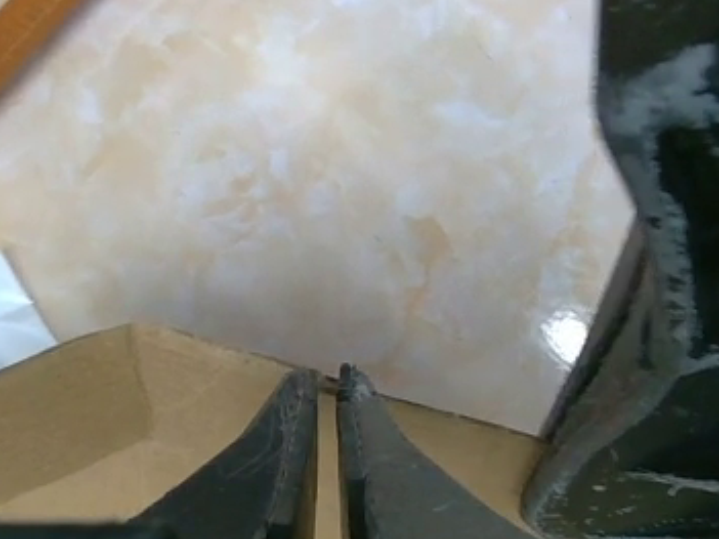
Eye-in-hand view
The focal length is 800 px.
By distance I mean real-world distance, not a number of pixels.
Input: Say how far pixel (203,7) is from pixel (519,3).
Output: 13.0 centimetres
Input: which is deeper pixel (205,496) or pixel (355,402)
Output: pixel (355,402)
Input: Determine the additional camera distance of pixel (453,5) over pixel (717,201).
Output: 25.2 centimetres
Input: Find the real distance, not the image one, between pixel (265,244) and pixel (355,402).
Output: 18.8 centimetres
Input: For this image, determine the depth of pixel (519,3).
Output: 32.9 centimetres
